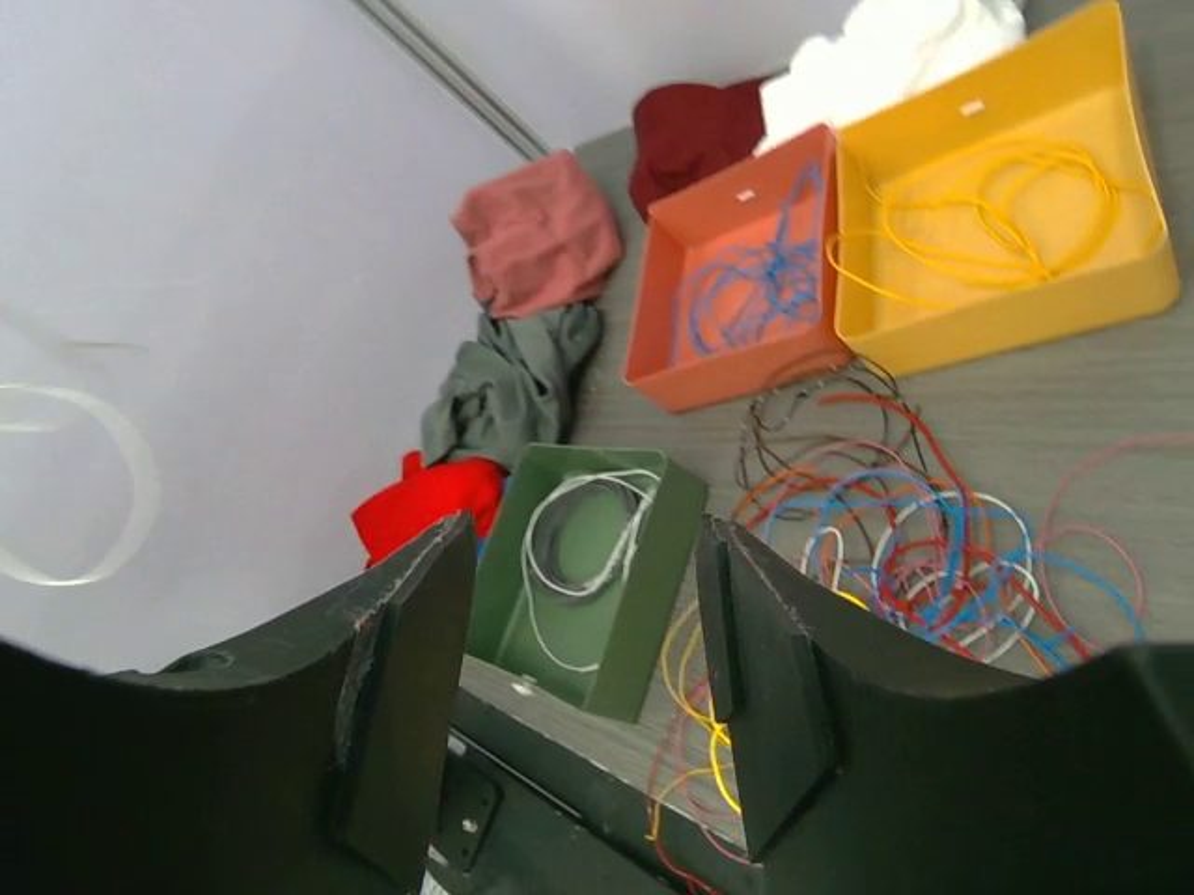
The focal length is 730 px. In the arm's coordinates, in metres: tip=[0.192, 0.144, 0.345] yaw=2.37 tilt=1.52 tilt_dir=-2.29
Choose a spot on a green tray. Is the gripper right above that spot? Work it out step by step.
Green tray: pixel (620, 629)
Spot straight below the gripper: (1053, 785)
Error right in the picture: about -0.229 m
Error up in the picture: about 0.123 m
Picture right, in the arm's axes = (cos(yaw), sin(yaw)) = (cos(2.37), sin(2.37)) = (-0.717, 0.697)
Picture up, in the arm's axes = (-sin(yaw), cos(yaw)) = (-0.697, -0.717)
Move = error right * picture right + error up * picture up = -0.229 * (-0.717, 0.697) + 0.123 * (-0.697, -0.717) = (0.078, -0.248) m
New position = tip + move = (0.192, 0.144) + (0.078, -0.248) = (0.270, -0.104) m
Distance to move = sqrt(0.078^2 + (-0.248)^2) = 0.260 m
Lined up (within 0.02 m)? 0.260 >= 0.02, so no
